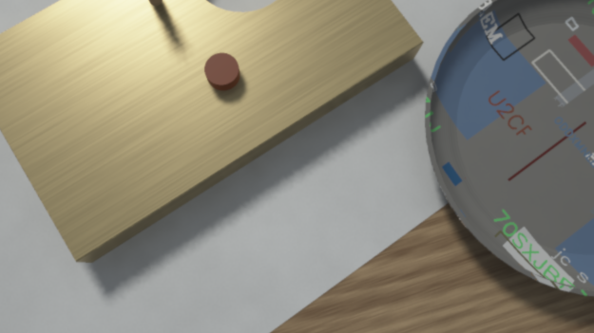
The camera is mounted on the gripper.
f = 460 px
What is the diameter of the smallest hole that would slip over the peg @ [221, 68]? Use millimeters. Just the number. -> 15
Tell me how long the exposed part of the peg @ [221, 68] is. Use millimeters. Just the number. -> 6
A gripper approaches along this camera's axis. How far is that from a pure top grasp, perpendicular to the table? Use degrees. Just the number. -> 13
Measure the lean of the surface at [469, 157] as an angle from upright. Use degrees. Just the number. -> 90
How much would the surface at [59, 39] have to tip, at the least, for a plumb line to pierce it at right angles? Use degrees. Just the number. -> 0
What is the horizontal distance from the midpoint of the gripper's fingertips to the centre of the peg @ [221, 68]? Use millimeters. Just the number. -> 117
